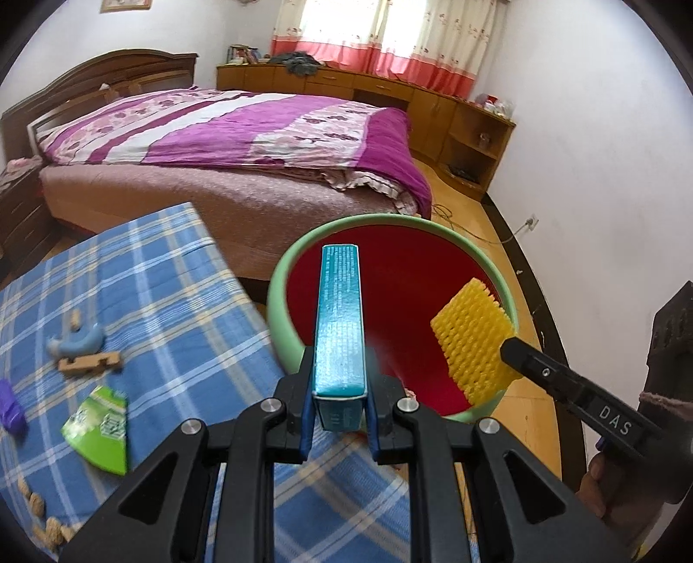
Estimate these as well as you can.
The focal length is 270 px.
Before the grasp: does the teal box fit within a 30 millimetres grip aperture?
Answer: yes
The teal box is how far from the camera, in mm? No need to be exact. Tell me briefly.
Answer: Estimated at 104 millimetres.
